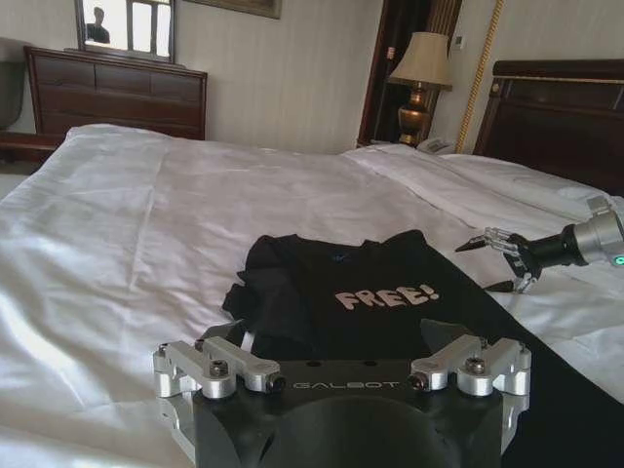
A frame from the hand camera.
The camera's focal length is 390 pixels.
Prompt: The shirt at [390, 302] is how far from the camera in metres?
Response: 0.601

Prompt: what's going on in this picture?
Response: a robot gripper is over a bed with white bedding where a black shirt is laid out, with a robotic hand reaching in from the right and a lamp and wooden furniture behind.

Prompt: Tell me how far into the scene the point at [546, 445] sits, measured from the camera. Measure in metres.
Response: 0.382

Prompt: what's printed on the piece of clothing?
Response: the word "FREE!" in light letters

